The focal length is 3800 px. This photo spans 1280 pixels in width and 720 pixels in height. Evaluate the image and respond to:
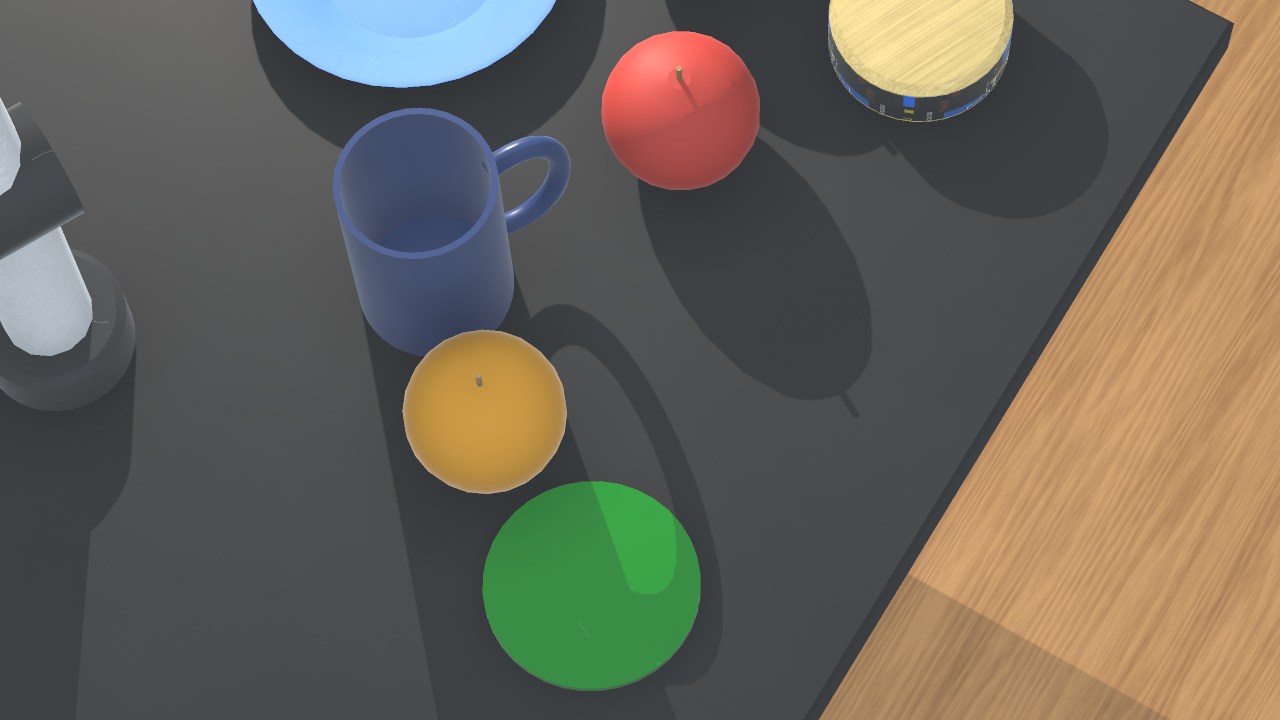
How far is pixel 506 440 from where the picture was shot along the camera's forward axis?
64.96 inches

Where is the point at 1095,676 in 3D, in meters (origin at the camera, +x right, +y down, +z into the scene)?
(0.280, 0.195, 2.338)

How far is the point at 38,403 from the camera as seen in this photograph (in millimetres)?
1712

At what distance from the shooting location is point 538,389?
165.8cm

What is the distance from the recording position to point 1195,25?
5.838 feet

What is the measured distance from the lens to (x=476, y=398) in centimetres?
164.9

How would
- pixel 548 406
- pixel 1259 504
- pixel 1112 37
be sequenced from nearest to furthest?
pixel 548 406 < pixel 1112 37 < pixel 1259 504

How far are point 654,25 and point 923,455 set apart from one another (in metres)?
0.248

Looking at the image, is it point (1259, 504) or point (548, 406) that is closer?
point (548, 406)

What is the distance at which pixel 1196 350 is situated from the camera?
2.416 metres

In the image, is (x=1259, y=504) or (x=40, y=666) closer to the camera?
(x=40, y=666)

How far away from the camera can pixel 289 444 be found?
1.715m

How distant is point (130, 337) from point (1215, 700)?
873 millimetres

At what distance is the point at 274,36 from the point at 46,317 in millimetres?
207

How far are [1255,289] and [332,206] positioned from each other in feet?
2.823

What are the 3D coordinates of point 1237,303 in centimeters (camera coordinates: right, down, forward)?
(38.2, -3.6, 242.7)

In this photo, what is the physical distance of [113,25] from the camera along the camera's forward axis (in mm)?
1796
